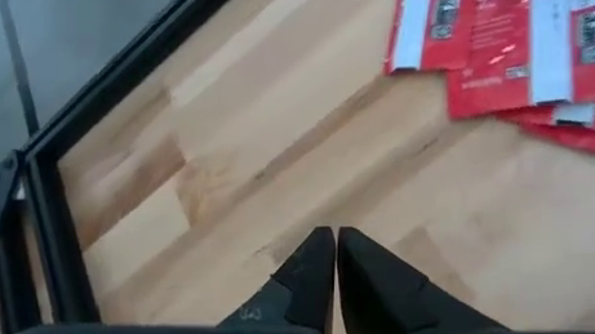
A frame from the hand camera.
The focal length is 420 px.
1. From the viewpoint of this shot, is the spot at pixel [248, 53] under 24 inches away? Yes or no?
yes
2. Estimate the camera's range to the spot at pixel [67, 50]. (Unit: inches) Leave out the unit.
80.5
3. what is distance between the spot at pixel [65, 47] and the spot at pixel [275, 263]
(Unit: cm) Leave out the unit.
225.1
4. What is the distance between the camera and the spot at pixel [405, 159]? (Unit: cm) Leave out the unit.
23.6
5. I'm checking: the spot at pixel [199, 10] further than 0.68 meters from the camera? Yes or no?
no
